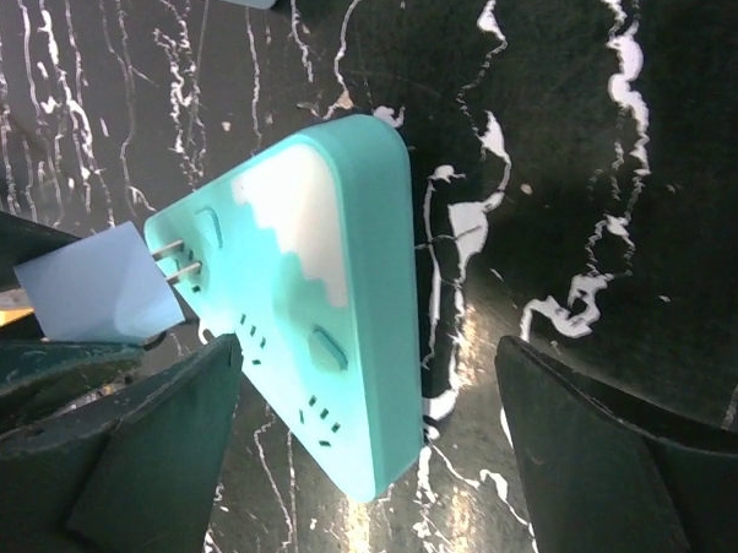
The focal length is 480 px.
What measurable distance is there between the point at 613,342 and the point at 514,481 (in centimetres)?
6.7

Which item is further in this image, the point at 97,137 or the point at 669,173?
the point at 97,137

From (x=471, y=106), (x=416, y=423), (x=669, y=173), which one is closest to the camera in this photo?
(x=669, y=173)

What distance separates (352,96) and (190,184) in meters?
0.106

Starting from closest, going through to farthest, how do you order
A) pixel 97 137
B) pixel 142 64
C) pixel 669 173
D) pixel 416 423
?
pixel 669 173 → pixel 416 423 → pixel 142 64 → pixel 97 137

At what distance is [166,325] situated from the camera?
7.17 inches

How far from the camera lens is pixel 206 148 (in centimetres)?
22.7

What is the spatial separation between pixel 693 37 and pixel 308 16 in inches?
4.93

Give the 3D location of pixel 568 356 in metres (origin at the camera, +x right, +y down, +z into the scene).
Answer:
(0.064, 0.026, 0.153)

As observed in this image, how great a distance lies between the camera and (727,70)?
0.115 meters

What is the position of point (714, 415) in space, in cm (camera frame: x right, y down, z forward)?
(9.8, 3.9, 13.3)

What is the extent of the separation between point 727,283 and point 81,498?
0.150 metres

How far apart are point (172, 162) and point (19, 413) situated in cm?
14.0

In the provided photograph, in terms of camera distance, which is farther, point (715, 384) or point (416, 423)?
point (416, 423)

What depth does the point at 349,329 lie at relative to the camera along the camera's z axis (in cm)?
14.3

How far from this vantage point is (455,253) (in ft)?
0.548

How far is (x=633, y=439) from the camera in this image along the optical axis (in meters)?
0.070

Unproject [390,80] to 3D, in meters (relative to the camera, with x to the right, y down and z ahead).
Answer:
(0.007, -0.068, 0.166)

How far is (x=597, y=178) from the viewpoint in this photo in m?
0.136

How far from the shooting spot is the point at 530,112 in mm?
142

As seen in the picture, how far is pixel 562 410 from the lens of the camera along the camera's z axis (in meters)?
0.096

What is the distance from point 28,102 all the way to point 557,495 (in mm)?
374

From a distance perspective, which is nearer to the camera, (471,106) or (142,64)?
(471,106)
